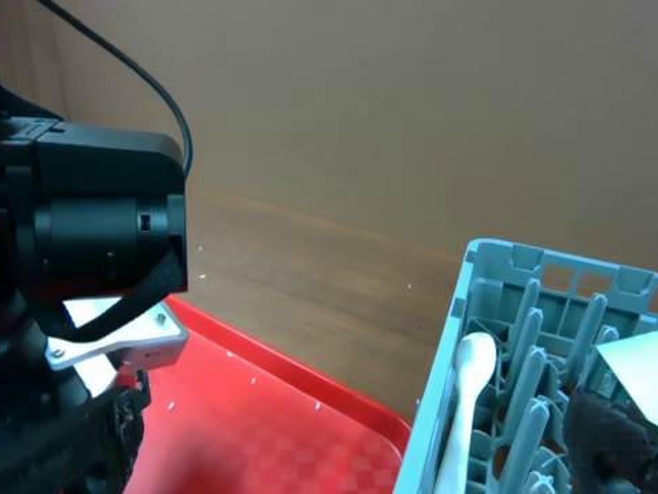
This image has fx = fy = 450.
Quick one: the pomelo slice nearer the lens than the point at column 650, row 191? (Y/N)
not in view
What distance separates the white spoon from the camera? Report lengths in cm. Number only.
30.2
